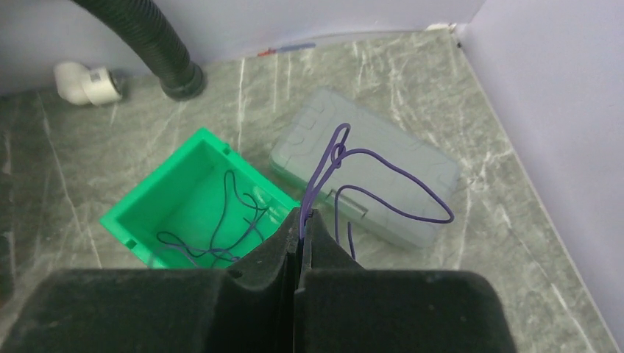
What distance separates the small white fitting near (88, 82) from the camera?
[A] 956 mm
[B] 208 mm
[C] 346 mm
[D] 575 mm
C
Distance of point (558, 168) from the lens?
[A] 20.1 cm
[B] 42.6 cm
B
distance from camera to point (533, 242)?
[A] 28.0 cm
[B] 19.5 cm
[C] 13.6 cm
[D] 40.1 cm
D
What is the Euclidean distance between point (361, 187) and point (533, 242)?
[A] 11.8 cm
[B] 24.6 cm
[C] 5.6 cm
B
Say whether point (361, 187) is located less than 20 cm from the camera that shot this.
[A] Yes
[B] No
B
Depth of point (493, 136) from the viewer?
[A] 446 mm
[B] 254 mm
A
